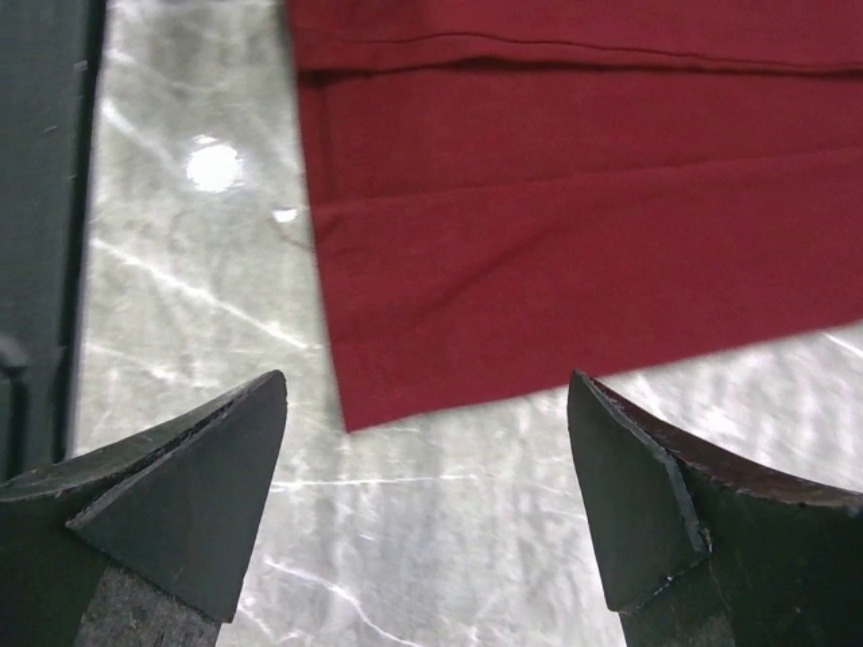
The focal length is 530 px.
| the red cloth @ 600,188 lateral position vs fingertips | Right: 7.8cm. |
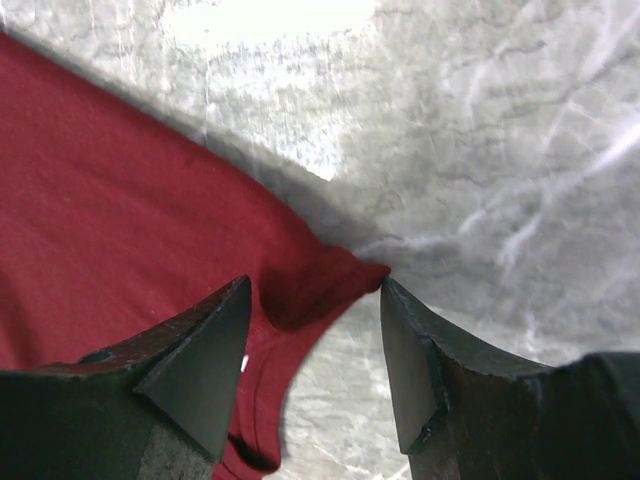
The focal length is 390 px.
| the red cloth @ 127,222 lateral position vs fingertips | Left: 8.7cm. |
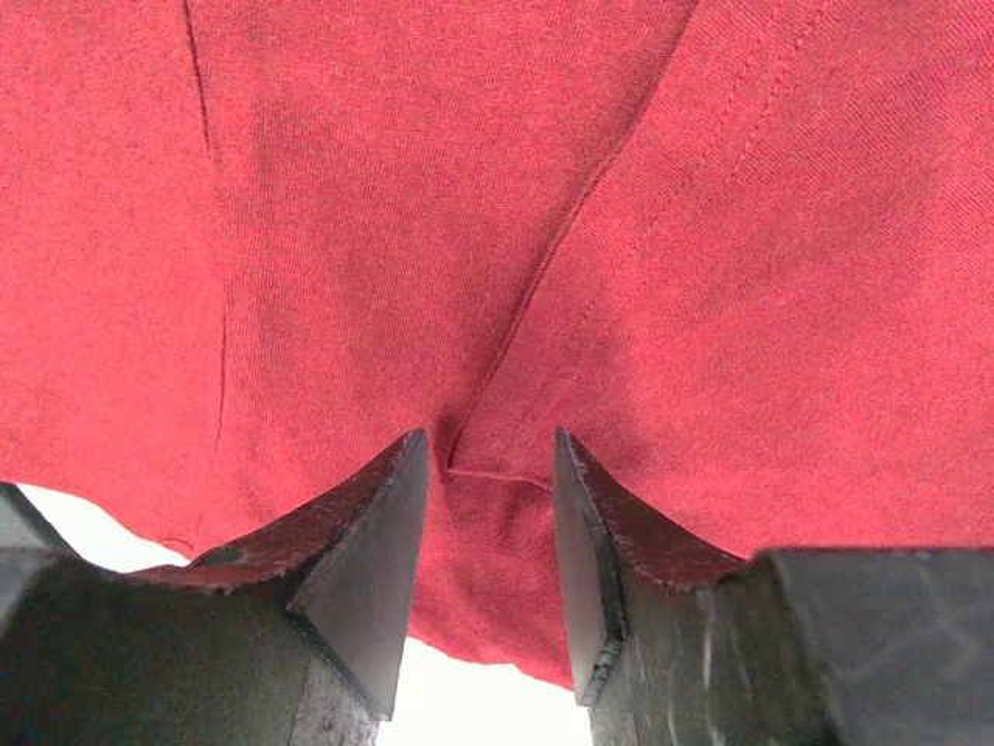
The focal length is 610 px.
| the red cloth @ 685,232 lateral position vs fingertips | Right: 4.5cm. |
